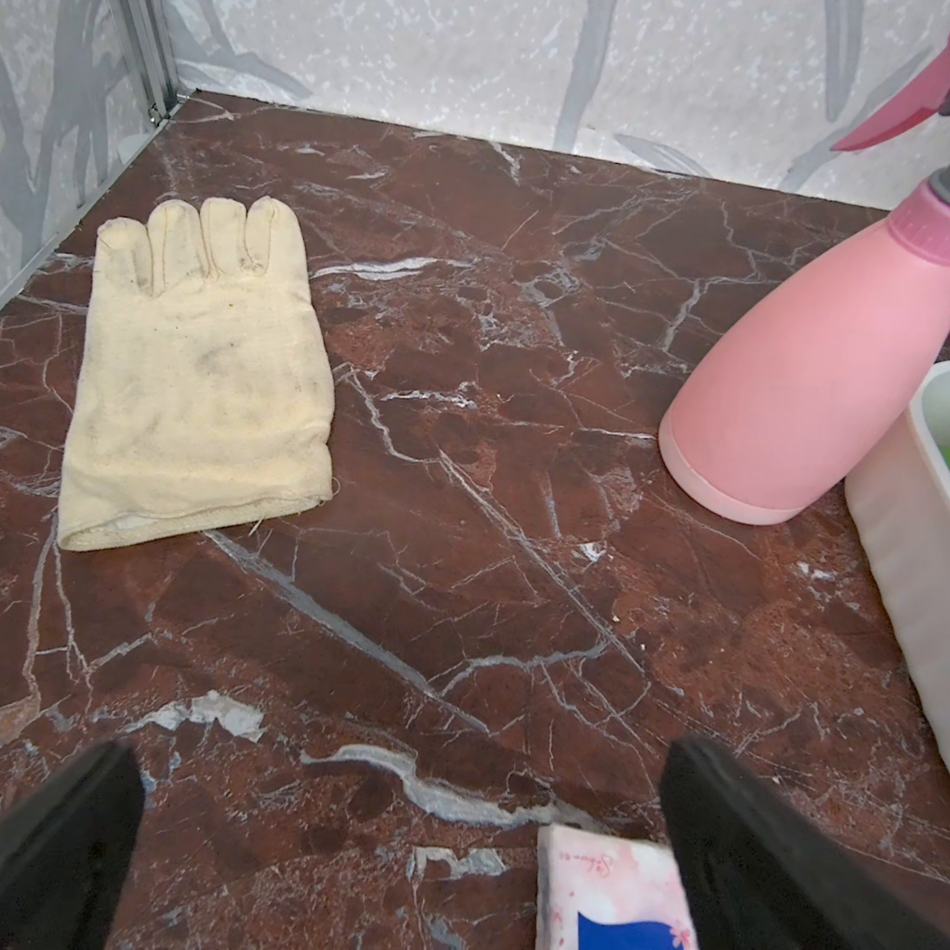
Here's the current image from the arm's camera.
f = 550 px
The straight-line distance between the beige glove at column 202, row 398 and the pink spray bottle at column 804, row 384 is 288 millimeters.
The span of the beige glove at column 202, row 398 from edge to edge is 141 millimeters.
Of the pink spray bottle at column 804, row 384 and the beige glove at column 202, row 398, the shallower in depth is the pink spray bottle.
